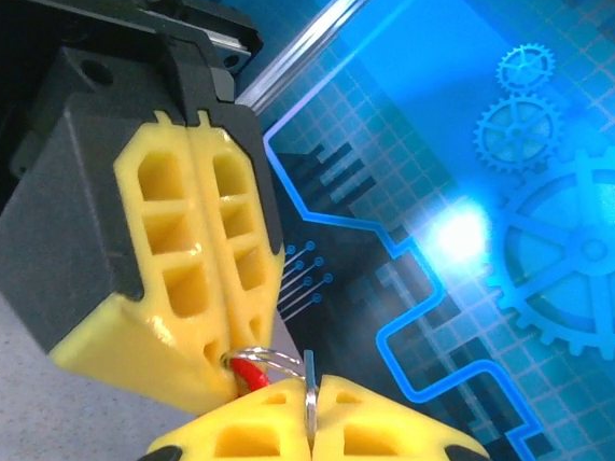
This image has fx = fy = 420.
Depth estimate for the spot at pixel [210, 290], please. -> 9.0cm
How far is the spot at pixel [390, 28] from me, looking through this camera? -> 79.2cm
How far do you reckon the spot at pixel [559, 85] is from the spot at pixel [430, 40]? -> 23.0cm
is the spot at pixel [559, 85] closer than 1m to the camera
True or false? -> true
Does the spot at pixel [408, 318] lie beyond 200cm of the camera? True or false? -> false
